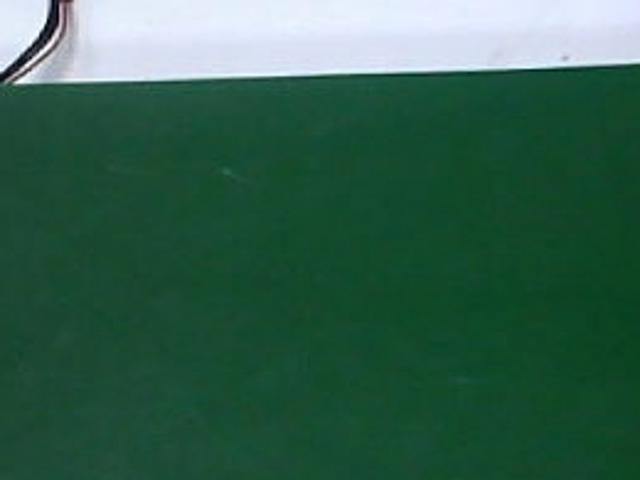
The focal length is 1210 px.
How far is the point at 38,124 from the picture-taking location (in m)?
0.367

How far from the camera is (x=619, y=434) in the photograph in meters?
0.289

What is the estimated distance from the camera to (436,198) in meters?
0.331

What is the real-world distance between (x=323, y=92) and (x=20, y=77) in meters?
0.157

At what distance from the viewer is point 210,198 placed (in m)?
0.344

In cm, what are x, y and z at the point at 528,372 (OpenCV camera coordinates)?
(5.2, 3.4, 30.1)

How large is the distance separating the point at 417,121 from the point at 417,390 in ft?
0.268

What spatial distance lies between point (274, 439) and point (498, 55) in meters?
0.192

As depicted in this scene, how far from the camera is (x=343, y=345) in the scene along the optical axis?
1.031 ft

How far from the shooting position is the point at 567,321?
1.004 feet

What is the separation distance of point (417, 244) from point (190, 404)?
0.235ft

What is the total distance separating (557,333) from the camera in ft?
1.001

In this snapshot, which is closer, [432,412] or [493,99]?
[432,412]

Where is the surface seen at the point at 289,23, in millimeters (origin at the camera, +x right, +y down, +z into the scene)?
(-11, -81, 463)

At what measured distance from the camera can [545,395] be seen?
0.976 feet

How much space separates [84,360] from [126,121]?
0.244ft

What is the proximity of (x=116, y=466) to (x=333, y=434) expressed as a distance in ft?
0.176

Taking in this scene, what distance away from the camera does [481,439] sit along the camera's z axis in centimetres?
29.5

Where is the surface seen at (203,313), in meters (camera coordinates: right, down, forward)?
(-0.030, 0.019, 0.327)
